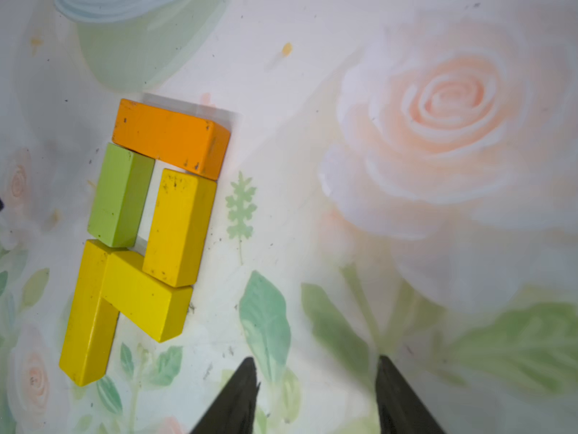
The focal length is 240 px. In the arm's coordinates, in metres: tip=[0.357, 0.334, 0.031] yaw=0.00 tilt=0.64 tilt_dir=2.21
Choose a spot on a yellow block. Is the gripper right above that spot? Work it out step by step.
Yellow block: pixel (179, 225)
Where the gripper would land: (335, 341)
Offset right in the picture ≈ -0.086 m
Offset up in the picture ≈ 0.052 m
Picture right, in the arm's axes = (cos(yaw), sin(yaw)) = (cos(0.00), sin(0.00)) = (1.000, 0.000)
Picture up, in the arm's axes = (-sin(yaw), cos(yaw)) = (0.000, 1.000)
Move = offset right * picture right + offset up * picture up = -0.086 * (1.000, 0.000) + 0.052 * (0.000, 1.000) = (-0.086, 0.052) m
Goal = tip + move = (0.357, 0.334) + (-0.086, 0.052) = (0.271, 0.386) m
Length of the move = sqrt((-0.086)^2 + 0.052^2) = 0.100 m
Lined up (within 0.02 m)? 0.100 >= 0.02, so no
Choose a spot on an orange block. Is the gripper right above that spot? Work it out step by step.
Orange block: pixel (170, 136)
Where the gripper would land: (335, 341)
Offset right in the picture ≈ -0.096 m
Offset up in the picture ≈ 0.100 m
Picture right, in the arm's axes = (cos(yaw), sin(yaw)) = (cos(0.00), sin(0.00)) = (1.000, 0.000)
Picture up, in the arm's axes = (-sin(yaw), cos(yaw)) = (0.000, 1.000)
Move = offset right * picture right + offset up * picture up = -0.096 * (1.000, 0.000) + 0.100 * (0.000, 1.000) = (-0.096, 0.100) m
Goal = tip + move = (0.357, 0.334) + (-0.096, 0.100) = (0.261, 0.434) m
Length of the move = sqrt((-0.096)^2 + 0.100^2) = 0.139 m
Lined up (within 0.02 m)? 0.139 >= 0.02, so no
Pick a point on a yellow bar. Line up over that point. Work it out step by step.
Yellow bar: pixel (143, 297)
Where the gripper would land: (335, 341)
Offset right in the picture ≈ -0.114 m
Offset up in the picture ≈ 0.012 m
Picture right, in the arm's axes = (cos(yaw), sin(yaw)) = (cos(0.00), sin(0.00)) = (1.000, 0.000)
Picture up, in the arm's axes = (-sin(yaw), cos(yaw)) = (0.000, 1.000)
Move = offset right * picture right + offset up * picture up = -0.114 * (1.000, 0.000) + 0.012 * (0.000, 1.000) = (-0.114, 0.012) m
Goal = tip + move = (0.357, 0.334) + (-0.114, 0.012) = (0.243, 0.346) m
Length of the move = sqrt((-0.114)^2 + 0.012^2) = 0.115 m
Lined up before the move (within 0.02 m)? 0.115 >= 0.02, so no
